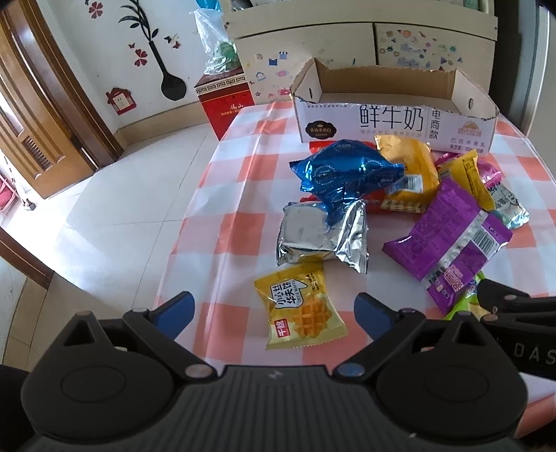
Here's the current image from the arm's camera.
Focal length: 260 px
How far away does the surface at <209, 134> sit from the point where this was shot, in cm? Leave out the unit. 102.4
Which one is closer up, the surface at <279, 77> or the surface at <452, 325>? surface at <452, 325>
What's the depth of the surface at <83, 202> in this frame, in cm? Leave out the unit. 105.0
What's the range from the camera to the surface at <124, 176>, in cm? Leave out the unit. 104.0
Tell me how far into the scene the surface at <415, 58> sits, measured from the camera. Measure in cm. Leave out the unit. 35.3
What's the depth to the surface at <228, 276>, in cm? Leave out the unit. 26.2
